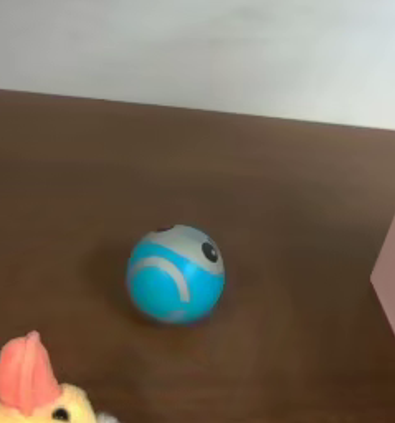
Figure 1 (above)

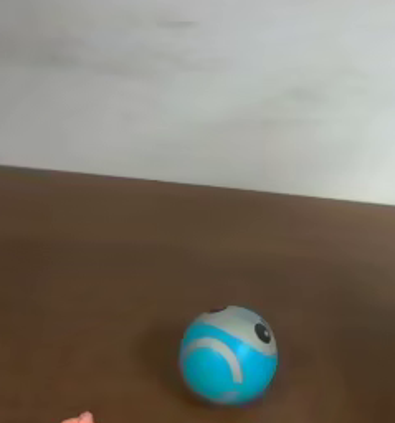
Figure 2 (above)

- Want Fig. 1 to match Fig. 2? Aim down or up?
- Up
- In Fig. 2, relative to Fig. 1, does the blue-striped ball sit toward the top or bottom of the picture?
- Bottom
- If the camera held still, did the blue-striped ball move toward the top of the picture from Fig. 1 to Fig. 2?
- No
